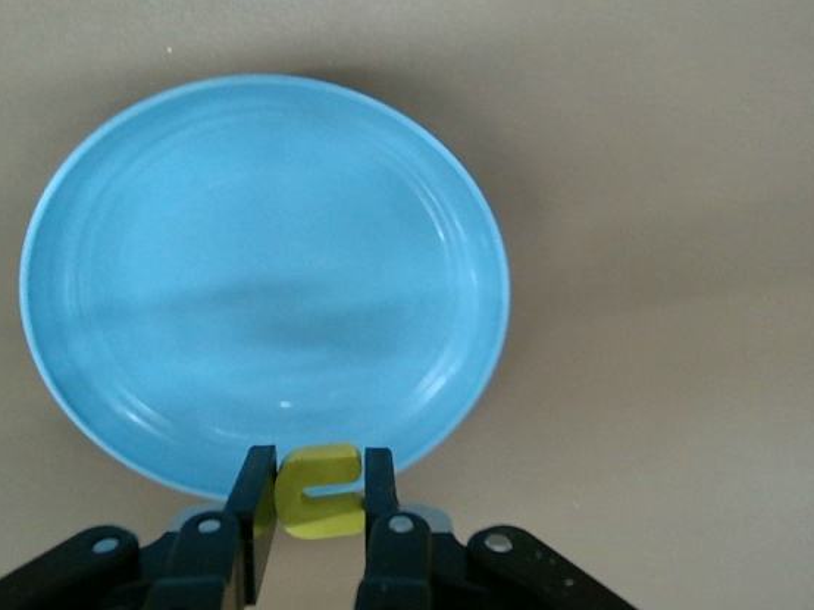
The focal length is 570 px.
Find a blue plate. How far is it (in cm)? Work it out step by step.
Position in the image: (266, 263)
Edges: (22, 319), (501, 242)
Size in pixels = sqrt((501 - 22)^2 + (319 - 242)^2) = 485 px
Real size ≈ 19.0 cm
Depth = focal length * real size / size in pixels = 570 * 19.0 / 485 = 22.3 cm
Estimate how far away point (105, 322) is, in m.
0.241
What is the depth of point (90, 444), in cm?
27.7
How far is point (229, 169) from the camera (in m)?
0.225
